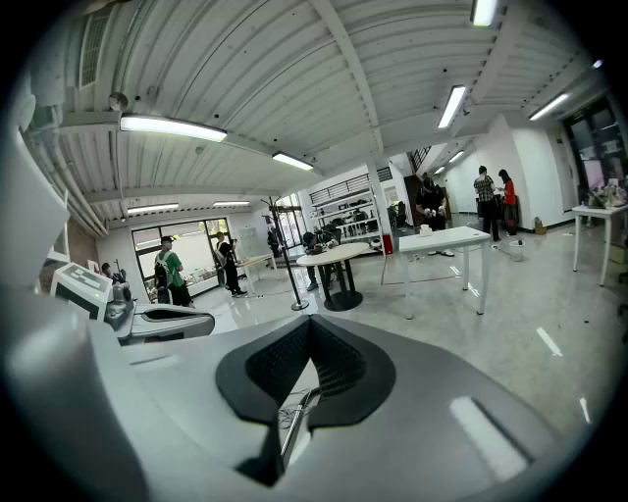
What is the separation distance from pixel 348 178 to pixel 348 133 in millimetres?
2739

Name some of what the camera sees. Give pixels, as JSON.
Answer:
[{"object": "thin metal tube", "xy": [295, 422]}]

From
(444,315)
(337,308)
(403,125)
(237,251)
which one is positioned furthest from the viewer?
(237,251)

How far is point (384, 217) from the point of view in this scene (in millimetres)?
3574

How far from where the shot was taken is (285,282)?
335.9cm

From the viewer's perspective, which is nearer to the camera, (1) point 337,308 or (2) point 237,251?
(1) point 337,308

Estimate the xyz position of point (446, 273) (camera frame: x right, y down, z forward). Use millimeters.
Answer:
(1896, 361, 1660)

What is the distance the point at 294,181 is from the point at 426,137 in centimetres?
389.4

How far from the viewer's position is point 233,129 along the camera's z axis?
1600 mm

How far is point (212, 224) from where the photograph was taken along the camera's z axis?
4731mm

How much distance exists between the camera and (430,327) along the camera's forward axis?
3.187 ft

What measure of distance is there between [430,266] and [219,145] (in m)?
3.91

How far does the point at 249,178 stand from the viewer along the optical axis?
3.37 m

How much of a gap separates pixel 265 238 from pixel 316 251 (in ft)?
13.89

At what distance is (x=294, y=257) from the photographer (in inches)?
209.14

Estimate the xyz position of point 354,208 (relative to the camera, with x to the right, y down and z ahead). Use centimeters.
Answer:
(104.4, -98.1, 355.1)

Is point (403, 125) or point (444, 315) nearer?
point (444, 315)

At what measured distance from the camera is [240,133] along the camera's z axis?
1.74 meters
